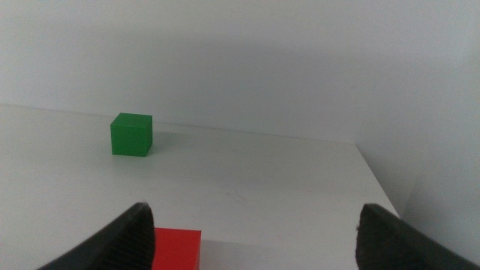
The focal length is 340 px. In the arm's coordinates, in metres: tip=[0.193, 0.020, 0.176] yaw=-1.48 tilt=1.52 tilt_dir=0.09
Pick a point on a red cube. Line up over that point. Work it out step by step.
Red cube: at (178, 248)
Going straight down, the gripper lands: below the image
Error right in the image: about -0.044 m
Error up in the image: about 0.128 m
Image right, in the arm's axes = (cos(yaw), sin(yaw)) = (cos(-1.48), sin(-1.48)) = (0.091, -0.996)
Image up, in the arm's axes = (-sin(yaw), cos(yaw)) = (0.996, 0.091)
Move = error right * image right + error up * image up = -0.044 * (0.091, -0.996) + 0.128 * (0.996, 0.091) = (0.123, 0.055) m
Goal = tip + move = (0.193, 0.020) + (0.123, 0.055) = (0.316, 0.075) m
Distance to move = sqrt(0.123^2 + 0.055^2) = 0.135 m
Already lined up (within 0.02 m)? 0.135 >= 0.02, so no
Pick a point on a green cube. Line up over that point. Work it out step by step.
Green cube: at (132, 134)
Going straight down, the gripper lands: below the image
Error right in the image: about -0.156 m
Error up in the image: about 0.379 m
Image right, in the arm's axes = (cos(yaw), sin(yaw)) = (cos(-1.48), sin(-1.48)) = (0.091, -0.996)
Image up, in the arm's axes = (-sin(yaw), cos(yaw)) = (0.996, 0.091)
Move = error right * image right + error up * image up = -0.156 * (0.091, -0.996) + 0.379 * (0.996, 0.091) = (0.363, 0.190) m
Goal = tip + move = (0.193, 0.020) + (0.363, 0.190) = (0.556, 0.210) m
Distance to move = sqrt(0.363^2 + 0.190^2) = 0.410 m
Already lined up (within 0.02 m)? 0.410 >= 0.02, so no
